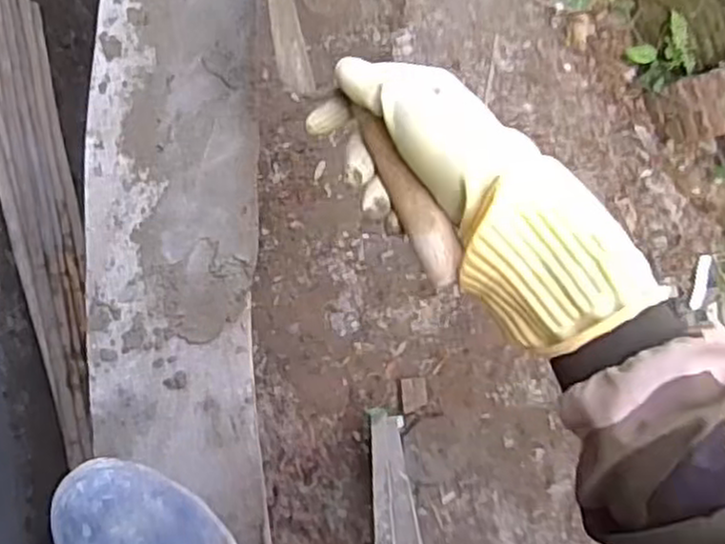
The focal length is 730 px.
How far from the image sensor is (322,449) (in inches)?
104.17

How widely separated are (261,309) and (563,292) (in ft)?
7.44

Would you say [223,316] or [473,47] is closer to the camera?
[223,316]

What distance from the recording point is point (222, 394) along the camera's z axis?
543 millimetres

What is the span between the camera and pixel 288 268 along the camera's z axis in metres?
2.66

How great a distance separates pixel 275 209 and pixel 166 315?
2.16 metres

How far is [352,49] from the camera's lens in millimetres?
2719

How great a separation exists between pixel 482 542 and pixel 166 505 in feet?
8.18

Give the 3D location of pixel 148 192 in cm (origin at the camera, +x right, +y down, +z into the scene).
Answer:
(-15.9, -5.8, 52.1)

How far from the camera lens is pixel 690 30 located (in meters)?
2.65

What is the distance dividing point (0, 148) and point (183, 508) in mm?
2134

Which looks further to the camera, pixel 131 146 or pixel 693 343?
pixel 131 146

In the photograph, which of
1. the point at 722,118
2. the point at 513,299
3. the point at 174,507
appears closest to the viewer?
the point at 513,299

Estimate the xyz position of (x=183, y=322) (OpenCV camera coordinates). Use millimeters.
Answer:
(-133, 37, 530)

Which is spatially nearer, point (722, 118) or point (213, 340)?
point (213, 340)

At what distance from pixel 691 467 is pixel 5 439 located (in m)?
2.34

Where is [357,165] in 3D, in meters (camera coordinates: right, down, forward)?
(-0.005, -0.066, 0.453)

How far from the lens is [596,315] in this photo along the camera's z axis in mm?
399

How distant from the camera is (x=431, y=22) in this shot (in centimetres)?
274.9

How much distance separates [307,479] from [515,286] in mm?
2342

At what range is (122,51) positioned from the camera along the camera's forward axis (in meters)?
0.51

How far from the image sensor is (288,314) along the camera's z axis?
104.38 inches

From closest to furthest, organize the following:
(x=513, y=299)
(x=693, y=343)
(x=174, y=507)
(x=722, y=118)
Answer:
(x=693, y=343) < (x=513, y=299) < (x=174, y=507) < (x=722, y=118)
